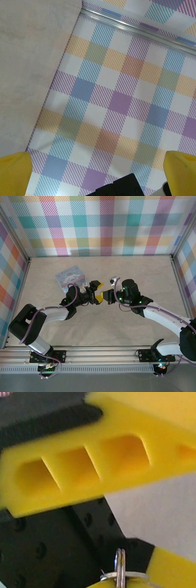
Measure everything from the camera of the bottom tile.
**Which is farther away in this picture, the surface at (41, 573) or the surface at (122, 469)?**
The surface at (41, 573)

**Along the camera's depth axis, how much farther is the surface at (74, 519) than the surface at (110, 467)? Give it in mm.**
Approx. 69 mm

**I need to know which of the surface at (32, 476) and the surface at (98, 501) is farther from the camera.**
The surface at (98, 501)

**What's the distance from my viewpoint to the surface at (173, 495)? Give it in mm.**
Approx. 350 mm

**How far from the surface at (98, 501) is the surface at (110, 467)? Give it in mm.**
Approx. 84 mm

**Length of the straight line joining the surface at (41, 573) and the surface at (32, 476)? Give it in mm.**
Approx. 55 mm

**Tell me how far it is between the surface at (122, 469) and the surface at (74, 519). Give it in mm.**
Approx. 71 mm

